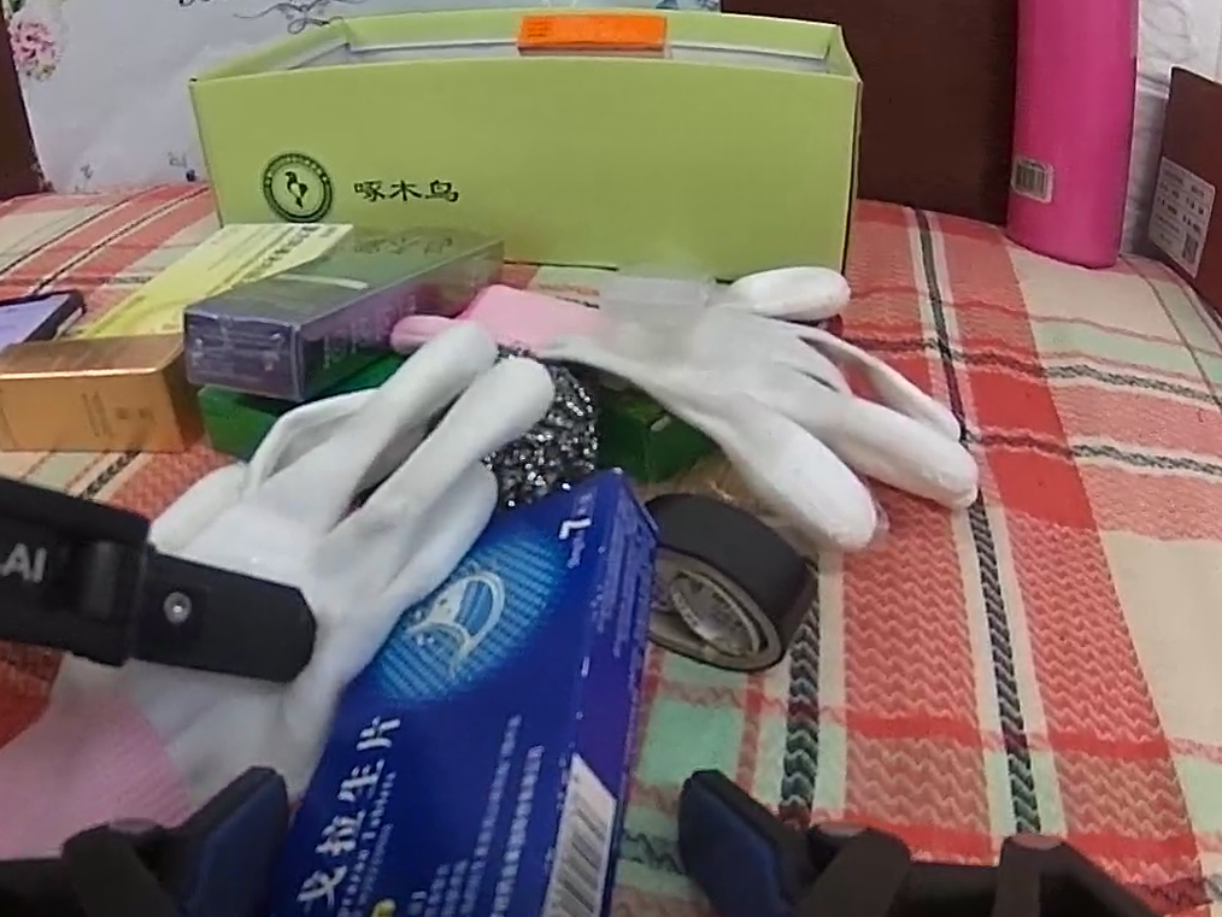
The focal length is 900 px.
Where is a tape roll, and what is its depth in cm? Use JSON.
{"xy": [729, 582], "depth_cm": 17.9}
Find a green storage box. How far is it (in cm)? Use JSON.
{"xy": [709, 152], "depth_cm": 30.0}
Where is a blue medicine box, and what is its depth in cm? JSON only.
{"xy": [448, 859], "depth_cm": 11.3}
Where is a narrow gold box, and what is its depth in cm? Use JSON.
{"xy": [93, 397], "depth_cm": 26.1}
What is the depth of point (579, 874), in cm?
11.0
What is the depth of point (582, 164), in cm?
31.9
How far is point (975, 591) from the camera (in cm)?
20.3
